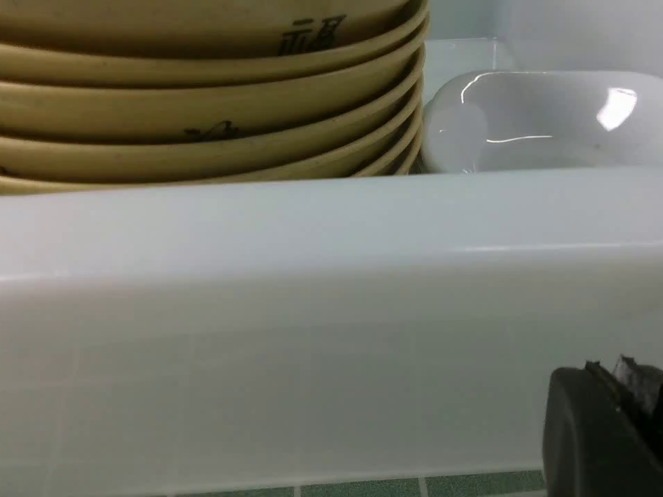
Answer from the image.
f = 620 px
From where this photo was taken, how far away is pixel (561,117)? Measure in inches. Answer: 12.0 inches
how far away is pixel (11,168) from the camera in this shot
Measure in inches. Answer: 7.6 inches
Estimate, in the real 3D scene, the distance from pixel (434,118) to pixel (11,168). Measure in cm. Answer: 17.7 centimeters
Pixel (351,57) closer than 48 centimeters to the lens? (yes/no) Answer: Yes
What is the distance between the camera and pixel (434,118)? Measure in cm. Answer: 29.1 centimeters
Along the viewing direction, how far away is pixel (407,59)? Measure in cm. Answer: 22.6 centimeters
